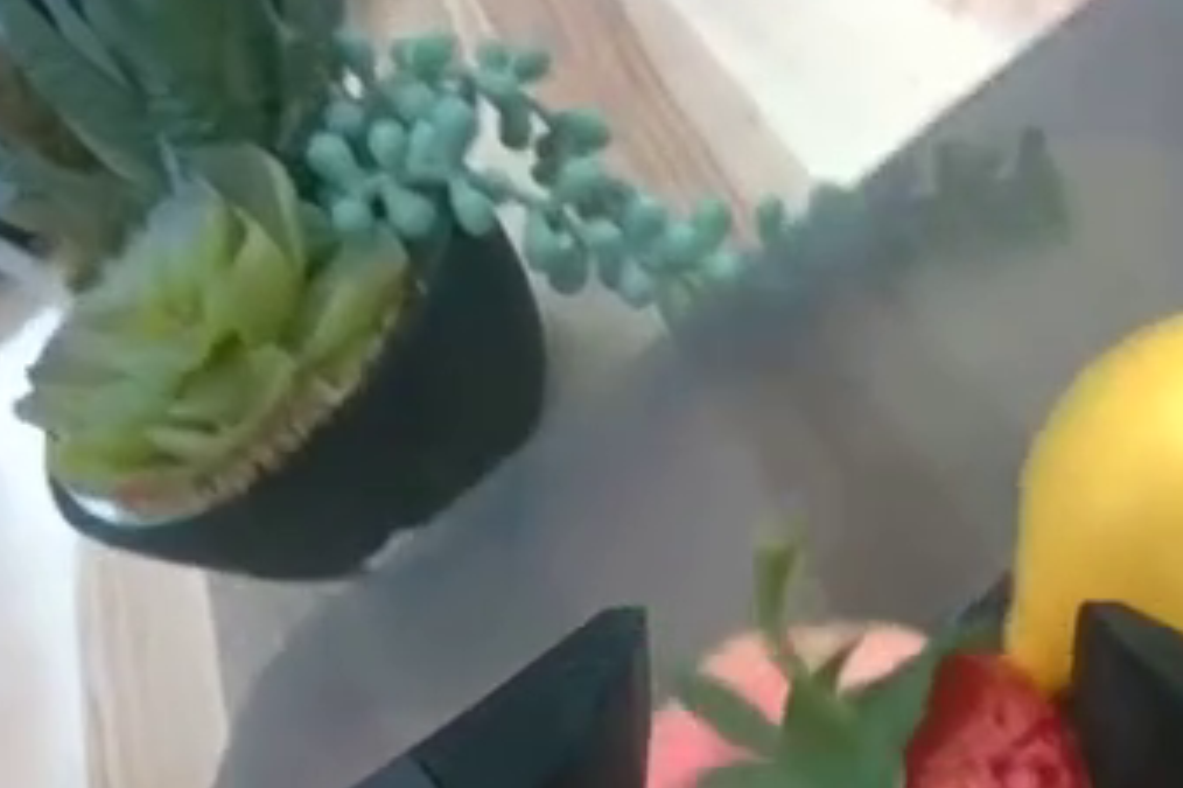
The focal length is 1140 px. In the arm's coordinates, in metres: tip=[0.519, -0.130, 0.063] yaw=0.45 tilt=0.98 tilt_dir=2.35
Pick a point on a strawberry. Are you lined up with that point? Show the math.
Strawberry: at (911, 782)
Going straight down, the gripper lands at: (951, 723)
Error right in the image ≈ -0.005 m
Error up in the image ≈ -0.006 m
Image right, in the arm's axes = (cos(yaw), sin(yaw)) = (cos(0.45), sin(0.45)) = (0.900, 0.435)
Image up, in the arm's axes = (-sin(yaw), cos(yaw)) = (-0.435, 0.900)
Move = error right * image right + error up * image up = -0.005 * (0.900, 0.435) + (-0.006) * (-0.435, 0.900) = (-0.002, -0.008) m
Goal = tip + move = (0.519, -0.130) + (-0.002, -0.008) = (0.517, -0.138) m
Length of the move = sqrt((-0.002)^2 + (-0.008)^2) = 0.008 m
Lined up (within 0.02 m)? 0.008 < 0.02, so yes
